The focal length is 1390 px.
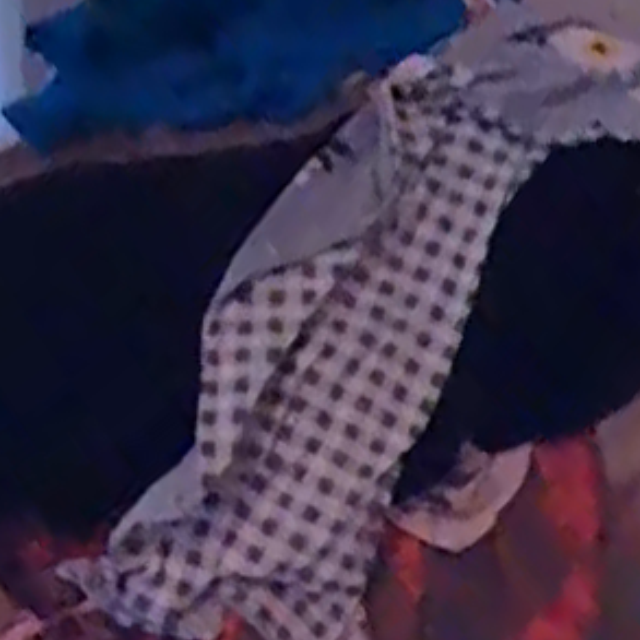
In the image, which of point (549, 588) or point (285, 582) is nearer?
point (285, 582)

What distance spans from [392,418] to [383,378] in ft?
0.085

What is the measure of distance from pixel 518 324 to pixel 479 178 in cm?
10.0

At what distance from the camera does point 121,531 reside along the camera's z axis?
789 mm

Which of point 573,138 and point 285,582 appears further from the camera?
point 573,138

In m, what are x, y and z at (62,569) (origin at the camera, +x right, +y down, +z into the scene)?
(-0.147, 0.142, 0.789)

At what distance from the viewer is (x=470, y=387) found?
2.825 ft

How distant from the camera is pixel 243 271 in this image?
32.79 inches

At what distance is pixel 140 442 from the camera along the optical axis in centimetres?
83.0

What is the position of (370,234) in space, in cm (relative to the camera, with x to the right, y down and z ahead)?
(3.1, -5.2, 87.0)

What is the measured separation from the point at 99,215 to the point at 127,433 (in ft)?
0.429

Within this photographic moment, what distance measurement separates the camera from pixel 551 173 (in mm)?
910

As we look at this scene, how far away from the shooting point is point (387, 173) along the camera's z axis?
88.6 cm

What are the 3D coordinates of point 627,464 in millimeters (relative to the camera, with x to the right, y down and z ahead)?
(201, 93, 896)

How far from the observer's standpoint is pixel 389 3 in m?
1.054

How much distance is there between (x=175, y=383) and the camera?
844mm

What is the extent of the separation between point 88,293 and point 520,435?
0.927 feet

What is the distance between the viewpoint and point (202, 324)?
32.56 inches

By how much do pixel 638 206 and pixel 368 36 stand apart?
271 mm
